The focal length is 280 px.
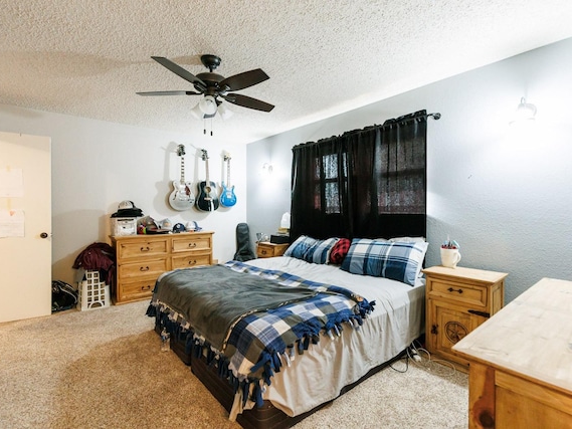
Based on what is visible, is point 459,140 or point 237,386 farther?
point 459,140

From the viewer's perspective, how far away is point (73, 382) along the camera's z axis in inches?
78.9

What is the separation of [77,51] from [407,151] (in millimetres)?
3006

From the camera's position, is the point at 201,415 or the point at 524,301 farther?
the point at 201,415

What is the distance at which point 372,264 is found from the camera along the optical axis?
265 cm

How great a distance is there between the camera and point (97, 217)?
13.0 feet

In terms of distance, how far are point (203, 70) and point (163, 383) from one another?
8.30 ft

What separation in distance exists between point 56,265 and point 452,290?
14.7ft

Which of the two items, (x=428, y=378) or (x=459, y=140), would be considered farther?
(x=459, y=140)

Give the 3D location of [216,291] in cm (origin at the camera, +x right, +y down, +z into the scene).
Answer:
(-49, 55, 203)

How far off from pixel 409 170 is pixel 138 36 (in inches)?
102

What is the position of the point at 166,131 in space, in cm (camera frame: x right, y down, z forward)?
(-186, -130, 445)

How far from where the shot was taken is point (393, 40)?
81.2 inches

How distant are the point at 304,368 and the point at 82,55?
9.26 feet

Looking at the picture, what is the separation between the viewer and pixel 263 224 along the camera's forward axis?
4941 millimetres

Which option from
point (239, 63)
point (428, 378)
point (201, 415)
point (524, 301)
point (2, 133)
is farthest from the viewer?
point (2, 133)

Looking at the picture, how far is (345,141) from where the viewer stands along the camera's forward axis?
3486mm

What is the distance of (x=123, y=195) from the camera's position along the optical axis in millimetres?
4130

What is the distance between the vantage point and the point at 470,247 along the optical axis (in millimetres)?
2504

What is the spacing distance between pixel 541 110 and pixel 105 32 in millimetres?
3238

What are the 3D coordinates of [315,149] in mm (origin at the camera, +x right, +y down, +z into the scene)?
(403, -895, 3870)

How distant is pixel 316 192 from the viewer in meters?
3.88

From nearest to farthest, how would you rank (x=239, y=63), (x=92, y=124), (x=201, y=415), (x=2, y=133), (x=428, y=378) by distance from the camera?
(x=201, y=415) → (x=428, y=378) → (x=239, y=63) → (x=2, y=133) → (x=92, y=124)
